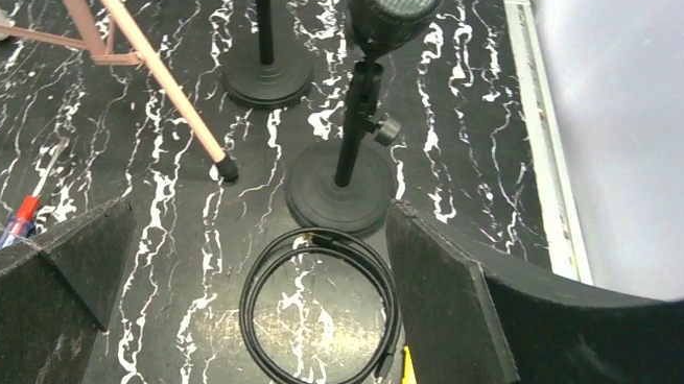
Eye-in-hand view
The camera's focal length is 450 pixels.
**Would a small rightward shift of the gripper, as seen by the wrist camera, take it toward or away from the screwdriver at (22, 220)?**
away from

**Would packing the screwdriver at (22, 220) away shrink the tally of items left of the gripper in the camera's view?**
yes

